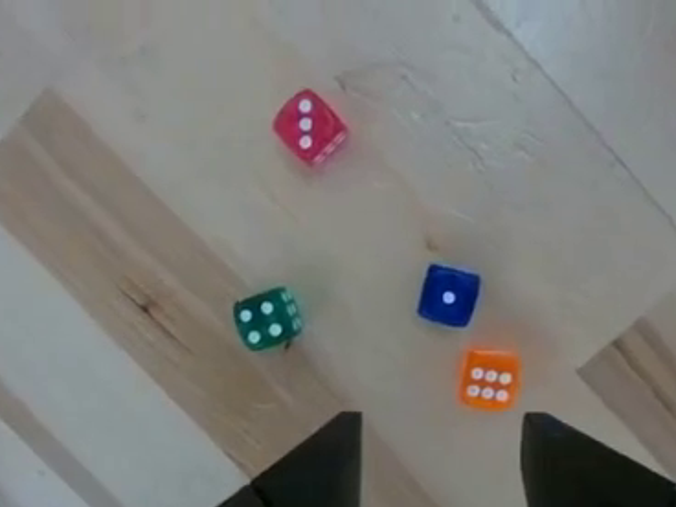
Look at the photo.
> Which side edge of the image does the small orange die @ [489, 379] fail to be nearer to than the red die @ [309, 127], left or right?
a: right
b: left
b
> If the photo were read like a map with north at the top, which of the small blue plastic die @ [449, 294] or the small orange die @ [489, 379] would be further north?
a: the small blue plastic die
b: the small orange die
a
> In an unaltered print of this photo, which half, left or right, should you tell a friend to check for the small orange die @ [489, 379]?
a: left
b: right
b
